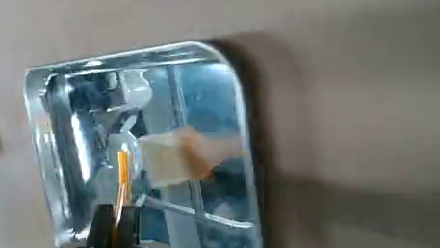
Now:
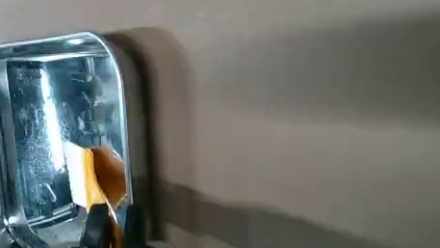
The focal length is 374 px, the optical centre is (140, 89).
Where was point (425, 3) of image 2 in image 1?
out of view
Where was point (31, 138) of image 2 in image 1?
[107, 150]
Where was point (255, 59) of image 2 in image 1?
[399, 54]
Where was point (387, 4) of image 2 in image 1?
out of view
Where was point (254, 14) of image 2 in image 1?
[396, 8]
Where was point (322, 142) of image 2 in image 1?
out of view
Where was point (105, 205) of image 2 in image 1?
on the gripper
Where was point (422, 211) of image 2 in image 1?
out of view
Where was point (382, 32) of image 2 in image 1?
out of view
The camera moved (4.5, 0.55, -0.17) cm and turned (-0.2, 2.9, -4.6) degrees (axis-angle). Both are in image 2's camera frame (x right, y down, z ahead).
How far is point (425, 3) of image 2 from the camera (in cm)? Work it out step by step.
In image 1: out of view, so can't triangulate
Estimated depth ≈ 9.9 cm
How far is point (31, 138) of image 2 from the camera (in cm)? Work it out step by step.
In image 1: (107, 150)
Lens distortion: small
With the camera's turn undone = (107, 150) rotated by (0.2, -2.9, 4.6) degrees = (83, 145)
Shift in x = 83 − 31 = 52 px
Pixels from centre = 83 − 140 = -57 px
Depth = (focal length × move right − pixels from centre × move ahead) / shift = (374 × 4.5 − (-57) × (-0.17)) / 52 = (1683 − 9.69) / 52 = 1673.31 / 52 = 32.2 cm
